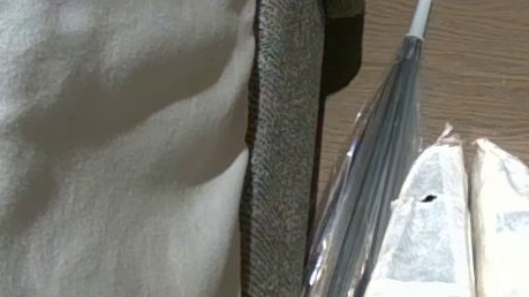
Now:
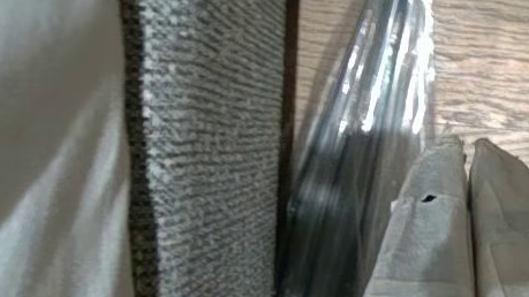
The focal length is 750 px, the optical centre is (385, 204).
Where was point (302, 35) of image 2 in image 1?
[325, 137]
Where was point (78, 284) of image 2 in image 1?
[236, 42]
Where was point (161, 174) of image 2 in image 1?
[264, 61]
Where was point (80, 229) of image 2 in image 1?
[237, 22]
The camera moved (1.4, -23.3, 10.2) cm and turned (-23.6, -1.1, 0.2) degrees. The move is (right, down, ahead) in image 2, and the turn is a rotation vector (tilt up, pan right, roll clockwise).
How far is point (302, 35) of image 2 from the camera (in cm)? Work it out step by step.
Same point in image 1: (325, 137)
Lens distortion: small
Corrected for the turn = (325, 137) rotated by (23.6, 1.1, -0.2) degrees = (332, -206)
Disparity in y = -206 - 35 = -241 px
Pixels from centre = -206 - 204 = -410 px
Depth = (focal length * move down - pixels from centre * move ahead) / disparity = (750 * (-23.3) - (-410) * 10.2) / (-241) = (-17475 - (-4182)) / (-241) = -13293 / (-241) = 55.2 cm
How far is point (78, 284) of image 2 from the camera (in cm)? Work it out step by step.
Same point in image 1: (236, 42)
Lens distortion: small
Corrected for the turn = (236, 42) rotated by (23.6, 1.1, -0.2) degrees = (221, -334)
Disparity in y = -334 - 284 = -618 px
Pixels from centre = -334 - 204 = -538 px
Depth = (focal length * move down - pixels from centre * move ahead) / disparity = (750 * (-23.3) - (-538) * 10.2) / (-618) = (-17475 - (-5487.6)) / (-618) = -11987.4 / (-618) = 19.4 cm
